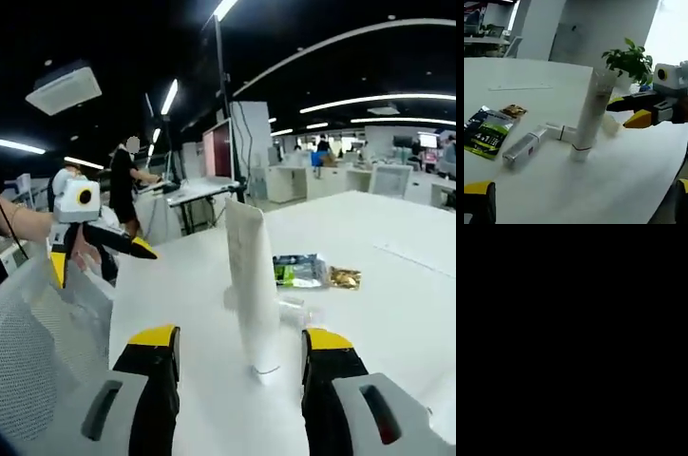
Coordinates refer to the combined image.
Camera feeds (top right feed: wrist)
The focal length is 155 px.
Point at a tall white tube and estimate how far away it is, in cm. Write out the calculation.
Pixel: (590, 113)
Opposite edges: (581, 112), (601, 118)
Size in the image = √((601 - 581)² + (118 - 112)²) = 21 px
Real size ≈ 3.8 cm
Distance from the camera = focal length × real size / size in the image = 155 × 3.8 / 21 = 28.0 cm
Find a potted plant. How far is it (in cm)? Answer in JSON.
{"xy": [630, 61], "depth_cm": 98.5}
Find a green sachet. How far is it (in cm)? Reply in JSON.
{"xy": [484, 130], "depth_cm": 28.3}
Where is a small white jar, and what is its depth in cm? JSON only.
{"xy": [561, 130], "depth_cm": 34.3}
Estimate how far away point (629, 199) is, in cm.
24.7
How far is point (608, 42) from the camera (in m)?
2.773
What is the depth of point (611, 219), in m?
0.200
